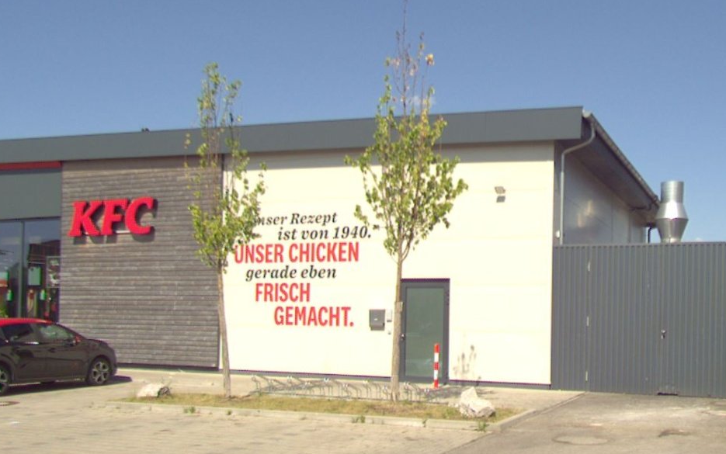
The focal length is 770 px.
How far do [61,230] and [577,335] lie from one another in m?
14.7

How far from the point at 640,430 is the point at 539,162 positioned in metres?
7.58

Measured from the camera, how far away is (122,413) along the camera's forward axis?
12893mm

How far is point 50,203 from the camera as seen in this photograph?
2299 cm

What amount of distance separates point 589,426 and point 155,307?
13.5 meters

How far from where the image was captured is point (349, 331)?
18.2 m

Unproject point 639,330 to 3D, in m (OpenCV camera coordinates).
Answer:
(5.60, 2.02, 15.09)

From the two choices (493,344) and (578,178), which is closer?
(493,344)

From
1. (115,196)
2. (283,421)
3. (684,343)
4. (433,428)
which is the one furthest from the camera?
(115,196)

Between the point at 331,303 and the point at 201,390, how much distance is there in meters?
3.93

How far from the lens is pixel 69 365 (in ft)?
55.7

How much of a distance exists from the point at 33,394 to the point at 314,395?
241 inches

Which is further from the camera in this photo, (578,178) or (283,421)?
(578,178)

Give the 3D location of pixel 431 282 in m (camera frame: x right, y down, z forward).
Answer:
(1.56, 1.20, 17.38)

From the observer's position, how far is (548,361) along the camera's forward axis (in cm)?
1584

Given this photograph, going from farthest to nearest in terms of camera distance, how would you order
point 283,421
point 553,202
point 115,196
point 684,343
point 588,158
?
point 115,196
point 588,158
point 553,202
point 684,343
point 283,421

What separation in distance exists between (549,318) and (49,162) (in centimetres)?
1472

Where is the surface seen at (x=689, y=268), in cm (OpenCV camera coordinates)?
(648, 77, 1474)

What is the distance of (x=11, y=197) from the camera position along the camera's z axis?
23877mm

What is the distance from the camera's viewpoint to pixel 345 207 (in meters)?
18.6

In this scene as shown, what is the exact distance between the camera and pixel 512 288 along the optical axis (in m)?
16.4

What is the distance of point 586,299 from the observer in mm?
15638
